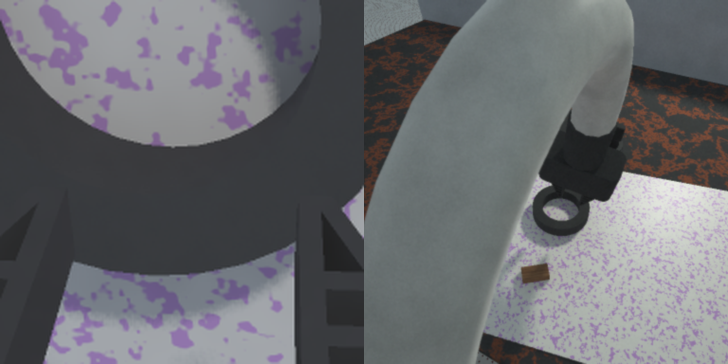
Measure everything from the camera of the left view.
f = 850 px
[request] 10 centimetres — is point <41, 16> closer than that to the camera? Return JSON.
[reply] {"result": false}
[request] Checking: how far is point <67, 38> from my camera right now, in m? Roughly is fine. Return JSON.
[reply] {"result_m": 0.20}
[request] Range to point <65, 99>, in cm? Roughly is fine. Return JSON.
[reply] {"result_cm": 20}
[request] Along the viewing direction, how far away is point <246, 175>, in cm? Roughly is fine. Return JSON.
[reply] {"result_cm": 17}
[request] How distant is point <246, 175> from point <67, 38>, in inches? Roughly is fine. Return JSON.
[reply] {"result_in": 2}
